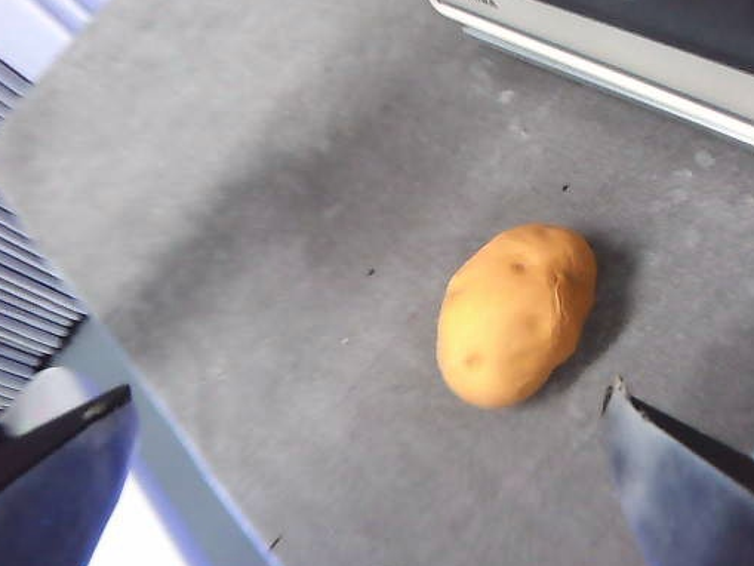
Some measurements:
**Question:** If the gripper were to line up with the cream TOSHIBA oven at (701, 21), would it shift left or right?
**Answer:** right

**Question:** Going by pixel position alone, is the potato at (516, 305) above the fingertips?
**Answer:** yes

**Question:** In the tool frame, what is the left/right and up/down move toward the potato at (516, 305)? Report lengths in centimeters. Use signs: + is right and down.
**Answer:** (6.5, 4.8)

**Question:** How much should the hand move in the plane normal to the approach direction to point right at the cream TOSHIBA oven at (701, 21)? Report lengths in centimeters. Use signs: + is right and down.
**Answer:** (13.4, -7.0)

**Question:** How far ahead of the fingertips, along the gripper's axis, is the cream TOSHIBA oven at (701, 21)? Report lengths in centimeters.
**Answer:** 17.5

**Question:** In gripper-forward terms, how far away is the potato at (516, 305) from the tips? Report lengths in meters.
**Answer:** 0.156

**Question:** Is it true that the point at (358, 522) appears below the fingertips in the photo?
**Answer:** yes

